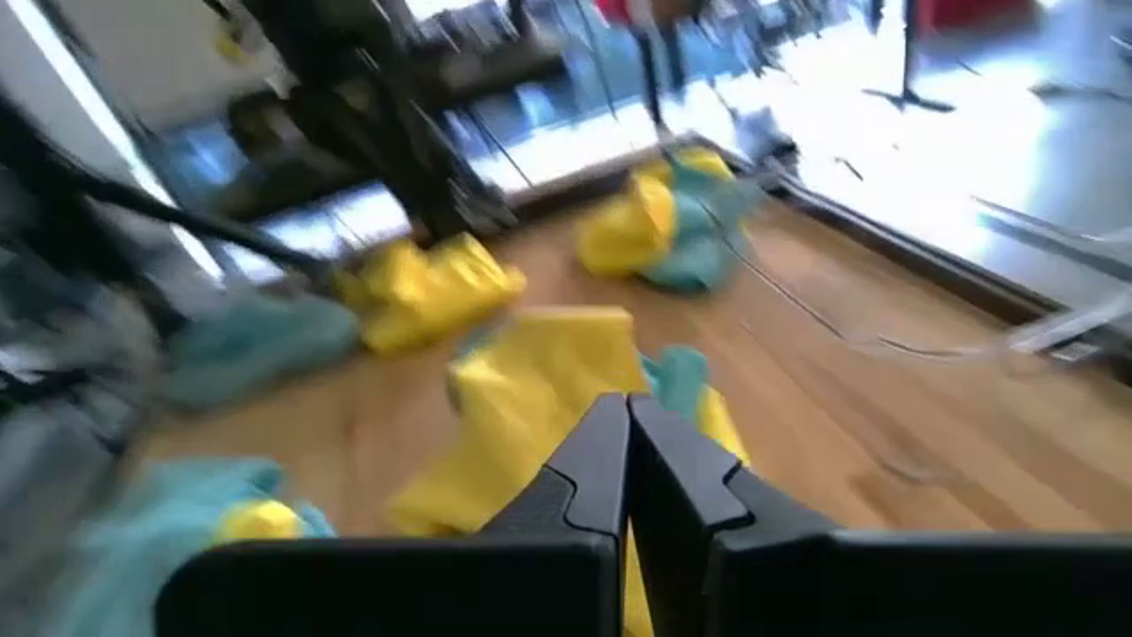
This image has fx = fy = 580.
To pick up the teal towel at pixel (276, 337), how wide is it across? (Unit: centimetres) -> 9.0cm
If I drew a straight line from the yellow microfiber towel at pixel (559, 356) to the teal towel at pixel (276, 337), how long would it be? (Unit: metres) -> 0.339m
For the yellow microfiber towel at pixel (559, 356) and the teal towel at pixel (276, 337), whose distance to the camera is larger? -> the teal towel
